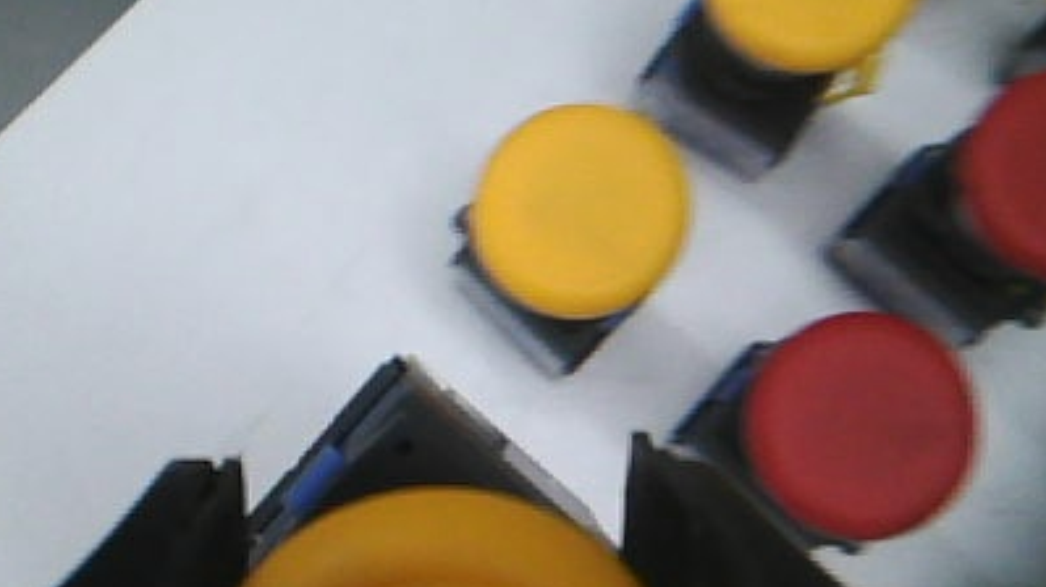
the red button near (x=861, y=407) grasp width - 3.7 cm
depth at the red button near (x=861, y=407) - 21.5 cm
